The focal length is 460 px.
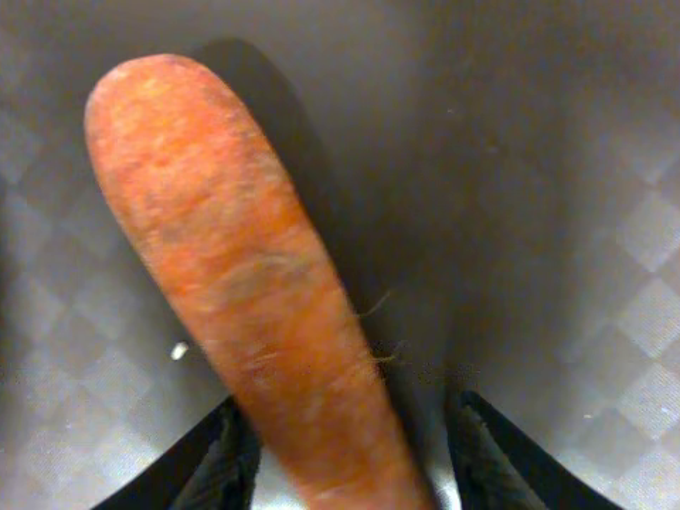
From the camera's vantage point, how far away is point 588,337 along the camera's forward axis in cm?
9.2

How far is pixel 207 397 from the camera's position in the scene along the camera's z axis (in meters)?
0.100

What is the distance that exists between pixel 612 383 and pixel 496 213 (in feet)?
0.139

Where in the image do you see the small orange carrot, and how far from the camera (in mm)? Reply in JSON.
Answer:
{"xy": [238, 255], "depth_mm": 89}

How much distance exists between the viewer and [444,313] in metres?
0.094

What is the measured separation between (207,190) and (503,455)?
0.067m

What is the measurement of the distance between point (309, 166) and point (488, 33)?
0.043 meters

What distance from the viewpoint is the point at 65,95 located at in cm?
9.6

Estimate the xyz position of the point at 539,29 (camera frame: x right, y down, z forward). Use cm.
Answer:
(3.8, -4.4, 8.7)

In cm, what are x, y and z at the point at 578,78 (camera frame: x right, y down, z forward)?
(4.6, -3.4, 8.8)

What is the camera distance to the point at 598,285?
0.091m

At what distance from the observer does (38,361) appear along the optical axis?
102 millimetres

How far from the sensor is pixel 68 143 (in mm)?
97

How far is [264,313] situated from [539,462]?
5.4cm

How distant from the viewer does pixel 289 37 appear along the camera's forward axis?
3.59 inches
